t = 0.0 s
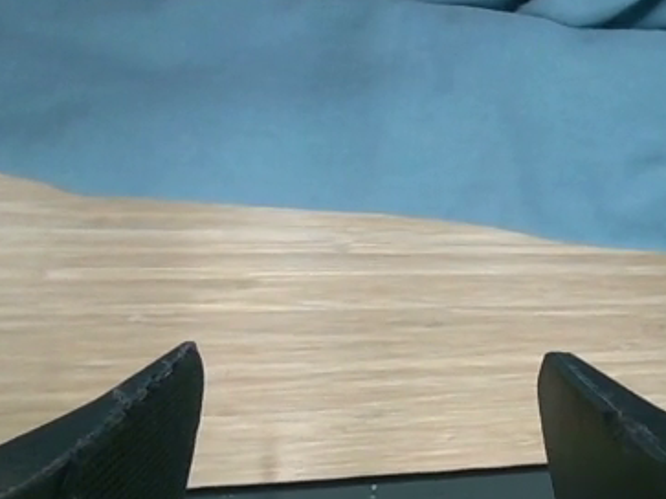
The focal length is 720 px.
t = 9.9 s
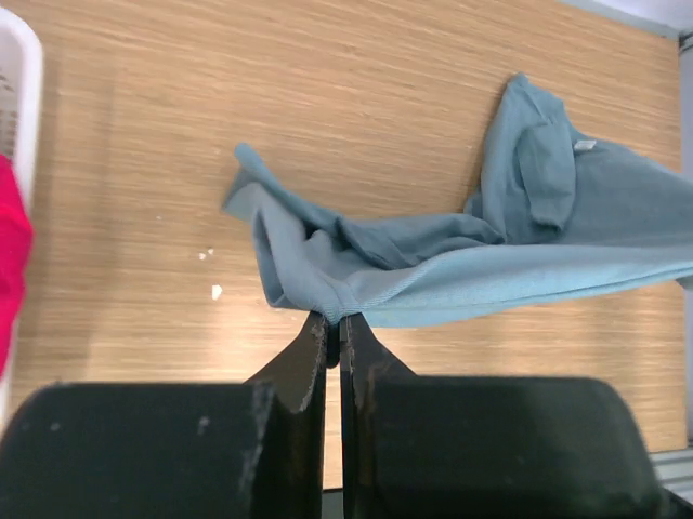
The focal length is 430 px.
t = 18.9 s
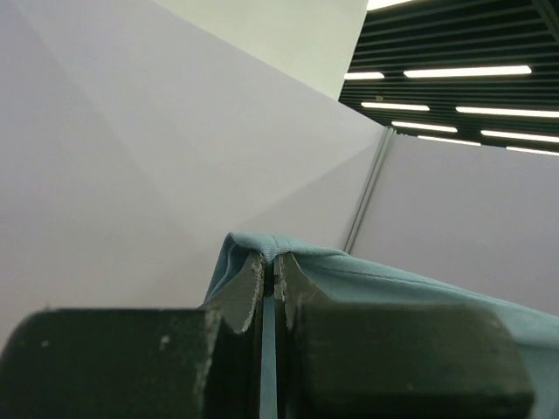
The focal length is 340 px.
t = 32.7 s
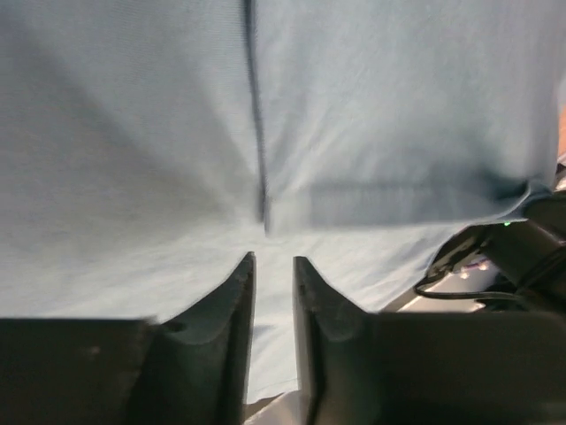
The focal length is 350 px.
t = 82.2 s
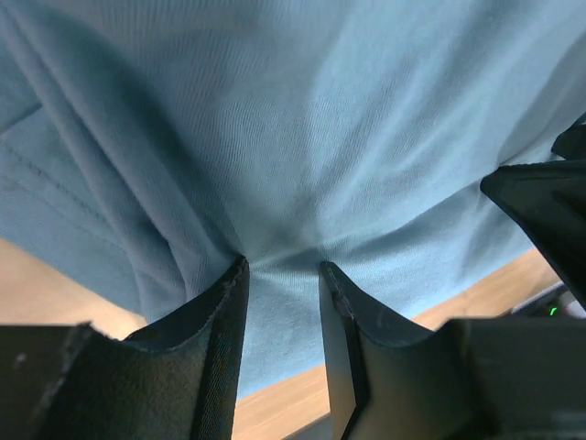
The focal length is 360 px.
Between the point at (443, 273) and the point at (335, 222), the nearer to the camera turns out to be the point at (335, 222).
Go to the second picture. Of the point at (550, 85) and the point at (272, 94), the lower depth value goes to the point at (272, 94).
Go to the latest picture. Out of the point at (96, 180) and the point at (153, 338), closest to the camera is the point at (153, 338).
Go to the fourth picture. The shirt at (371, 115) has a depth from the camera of 16.8 cm.
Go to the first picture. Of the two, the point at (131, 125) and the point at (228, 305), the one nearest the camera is the point at (131, 125).
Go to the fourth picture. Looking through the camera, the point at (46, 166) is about 10.7 cm away.
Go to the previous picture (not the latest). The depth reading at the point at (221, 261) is 18.8 cm.
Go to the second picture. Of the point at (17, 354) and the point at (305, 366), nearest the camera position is the point at (305, 366).
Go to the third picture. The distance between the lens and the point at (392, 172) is 122.2 cm.
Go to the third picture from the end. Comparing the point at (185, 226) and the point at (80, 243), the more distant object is the point at (185, 226).
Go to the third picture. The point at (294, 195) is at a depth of 109.8 cm.
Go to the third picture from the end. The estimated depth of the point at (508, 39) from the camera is 244.3 cm.
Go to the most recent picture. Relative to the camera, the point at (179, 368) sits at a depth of 5.2 cm.
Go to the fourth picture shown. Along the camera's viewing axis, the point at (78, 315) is 16.0 cm out.
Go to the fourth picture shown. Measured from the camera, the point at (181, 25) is 10.0 cm away.
